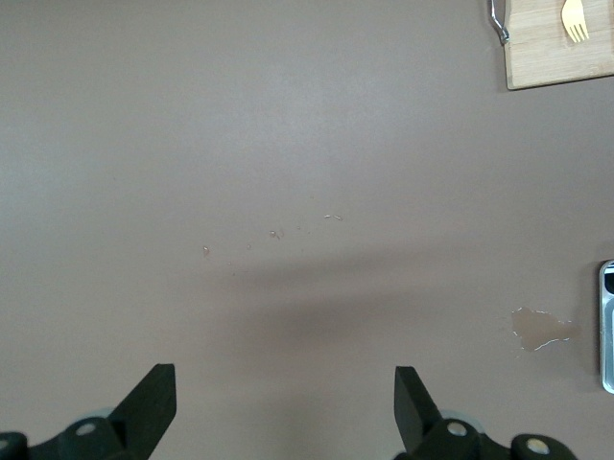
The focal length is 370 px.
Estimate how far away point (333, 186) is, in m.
0.532
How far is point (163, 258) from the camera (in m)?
0.556
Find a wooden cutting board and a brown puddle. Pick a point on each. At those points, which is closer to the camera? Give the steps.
Wooden cutting board: pixel (542, 57), depth: about 49.2 cm
Brown puddle: pixel (538, 328), depth: about 55.2 cm
Comparison: 49.2 < 55.2
Closer to the camera: wooden cutting board
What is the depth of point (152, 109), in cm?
52.4
